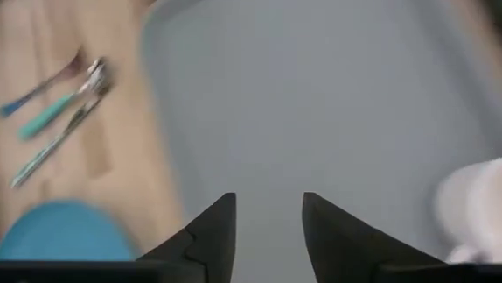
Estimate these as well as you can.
Query: How far in the gripper's pointing direction does the white cup lie beyond the fingertips? Use a full sentence.
Result: The white cup lies ahead of the gripper tips, along the gripper axis, by 0.097m.
Query: which way to nudge the arm for the white cup, left or right
Use a full sentence.
Result: Relative to the end effector, the white cup falls on the right.
